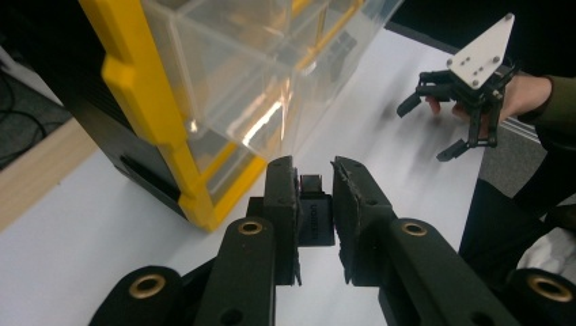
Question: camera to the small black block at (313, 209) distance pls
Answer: Estimated at 3.6 inches.

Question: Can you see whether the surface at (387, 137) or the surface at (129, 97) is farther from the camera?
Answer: The surface at (387, 137) is more distant.

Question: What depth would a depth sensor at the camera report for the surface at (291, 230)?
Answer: 3.1 inches or so.

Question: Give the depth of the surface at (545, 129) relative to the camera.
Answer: I'd say 17.7 inches.

